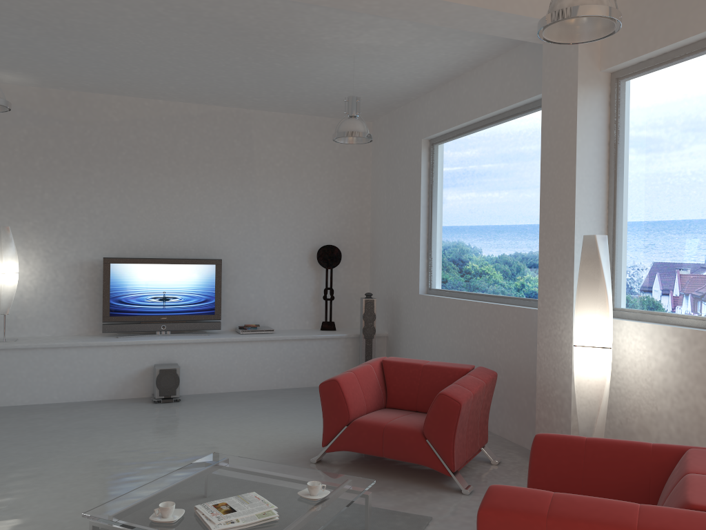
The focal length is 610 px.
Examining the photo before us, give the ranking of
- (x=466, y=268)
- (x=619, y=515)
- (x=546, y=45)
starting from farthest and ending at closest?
(x=466, y=268) > (x=546, y=45) > (x=619, y=515)

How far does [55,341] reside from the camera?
6.60m

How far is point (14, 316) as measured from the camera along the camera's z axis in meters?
6.94

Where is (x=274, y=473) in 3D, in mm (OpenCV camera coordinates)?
(-474, 1259, 3704)

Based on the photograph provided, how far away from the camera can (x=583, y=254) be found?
4038mm

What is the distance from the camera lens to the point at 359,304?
8.47m

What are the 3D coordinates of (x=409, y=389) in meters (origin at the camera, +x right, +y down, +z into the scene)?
(0.47, 1.02, 5.04)

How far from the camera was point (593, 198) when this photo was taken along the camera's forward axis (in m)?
4.49

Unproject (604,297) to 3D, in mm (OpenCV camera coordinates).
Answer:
(1614, 210, 3926)

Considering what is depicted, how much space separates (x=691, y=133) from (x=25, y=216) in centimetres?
665

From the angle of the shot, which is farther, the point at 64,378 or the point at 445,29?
the point at 64,378

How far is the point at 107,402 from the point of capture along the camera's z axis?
662cm

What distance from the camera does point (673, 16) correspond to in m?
3.90

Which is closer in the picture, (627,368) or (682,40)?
(682,40)

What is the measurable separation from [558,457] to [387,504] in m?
1.32

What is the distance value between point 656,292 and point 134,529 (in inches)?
138

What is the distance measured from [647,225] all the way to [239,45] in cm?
373

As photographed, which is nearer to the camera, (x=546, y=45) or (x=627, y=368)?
(x=627, y=368)

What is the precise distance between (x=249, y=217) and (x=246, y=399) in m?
2.35

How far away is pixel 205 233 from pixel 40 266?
190 centimetres

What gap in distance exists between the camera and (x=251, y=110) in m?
7.88

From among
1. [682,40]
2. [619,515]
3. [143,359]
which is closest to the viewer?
[619,515]

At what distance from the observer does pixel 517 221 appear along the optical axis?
5599mm
